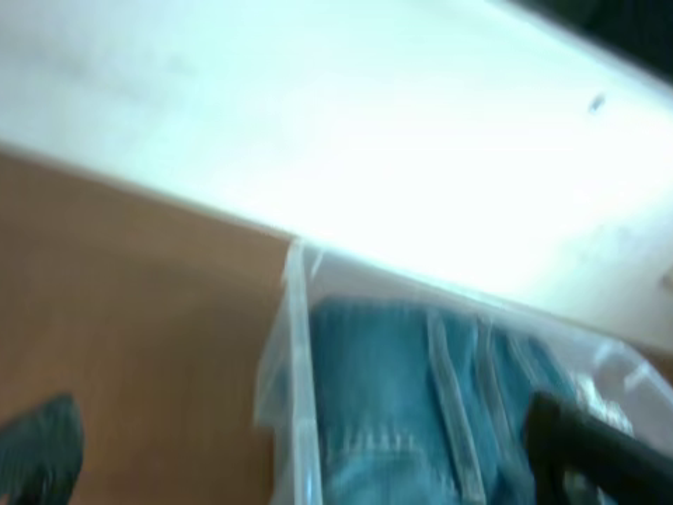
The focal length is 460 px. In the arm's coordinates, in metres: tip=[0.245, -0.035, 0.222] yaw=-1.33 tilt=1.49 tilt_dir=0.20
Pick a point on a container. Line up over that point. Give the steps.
Container: pixel (324, 272)
Going straight down, the gripper lands: below the picture
Offset right in the picture ≈ 0.071 m
Offset up in the picture ≈ 0.264 m
Picture right, in the arm's axes = (cos(yaw), sin(yaw)) = (cos(-1.33), sin(-1.33)) = (0.238, -0.971)
Picture up, in the arm's axes = (-sin(yaw), cos(yaw)) = (0.971, 0.238)
Move = offset right × picture right + offset up × picture up = 0.071 × (0.238, -0.971) + 0.264 × (0.971, 0.238) = (0.273, -0.006) m
Target = tip + move = (0.245, -0.035) + (0.273, -0.006) = (0.518, -0.041) m
Length of the move = √(0.273² + (-0.006)²) = 0.273 m
Lined up before the move (within 0.02 m)? 0.273 ≥ 0.02, so no
